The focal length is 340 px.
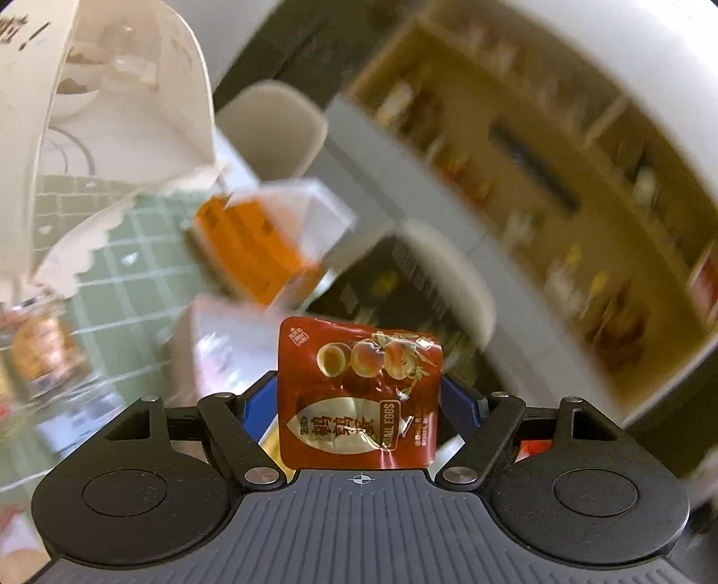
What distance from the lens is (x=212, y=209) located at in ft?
1.156

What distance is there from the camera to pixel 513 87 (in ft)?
3.190

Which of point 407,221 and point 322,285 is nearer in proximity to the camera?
point 322,285

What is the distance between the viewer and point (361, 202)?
48.77 inches

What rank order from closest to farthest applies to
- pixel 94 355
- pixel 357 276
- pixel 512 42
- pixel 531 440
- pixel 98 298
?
pixel 531 440
pixel 94 355
pixel 98 298
pixel 357 276
pixel 512 42

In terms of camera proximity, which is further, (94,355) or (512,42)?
(512,42)

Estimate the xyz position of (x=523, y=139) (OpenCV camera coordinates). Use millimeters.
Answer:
(656, -628, 1122)

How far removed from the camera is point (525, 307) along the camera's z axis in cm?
100.8

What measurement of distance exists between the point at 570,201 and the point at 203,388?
4.345 feet

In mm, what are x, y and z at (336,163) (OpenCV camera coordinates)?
(-91, -532, 1268)

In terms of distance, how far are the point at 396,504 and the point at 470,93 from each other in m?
1.520

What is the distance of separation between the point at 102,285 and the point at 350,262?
28.5 cm

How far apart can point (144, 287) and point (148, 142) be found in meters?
0.302

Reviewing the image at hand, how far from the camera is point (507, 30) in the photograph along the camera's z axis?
1.011m

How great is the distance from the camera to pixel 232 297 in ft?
1.182

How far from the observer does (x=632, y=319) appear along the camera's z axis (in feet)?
3.235

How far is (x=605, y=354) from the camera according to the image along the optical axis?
105.5cm

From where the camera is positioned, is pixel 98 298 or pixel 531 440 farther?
pixel 98 298

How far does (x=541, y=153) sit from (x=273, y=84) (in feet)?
3.349

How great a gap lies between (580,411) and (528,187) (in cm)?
129.9

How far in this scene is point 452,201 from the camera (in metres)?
1.084

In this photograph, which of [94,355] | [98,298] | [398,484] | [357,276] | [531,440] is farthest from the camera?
[357,276]

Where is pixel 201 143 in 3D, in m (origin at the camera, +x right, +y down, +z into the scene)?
(-0.257, -0.249, 0.463)
